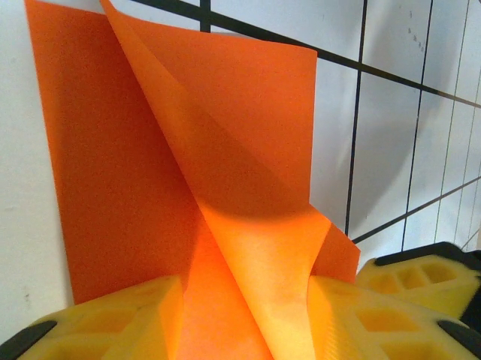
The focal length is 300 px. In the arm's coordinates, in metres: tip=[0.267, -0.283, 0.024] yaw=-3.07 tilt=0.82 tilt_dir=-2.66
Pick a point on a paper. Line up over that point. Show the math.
Paper: pixel (113, 172)
Where the gripper would land: (226, 280)
Error right in the image ≈ -0.031 m
Error up in the image ≈ 0.039 m
Image right, in the arm's axes = (cos(yaw), sin(yaw)) = (cos(-3.07), sin(-3.07)) = (-0.997, -0.072)
Image up, in the arm's axes = (-sin(yaw), cos(yaw)) = (0.072, -0.997)
Move = error right · image right + error up · image up = -0.031 · (-0.997, -0.072) + 0.039 · (0.072, -0.997) = (0.034, -0.037) m
Target = tip + move = (0.267, -0.283) + (0.034, -0.037) = (0.301, -0.320) m
Distance to move = √(0.034² + (-0.037)²) = 0.050 m
Lined up already (within 0.02 m)? 0.050 ≥ 0.02, so no
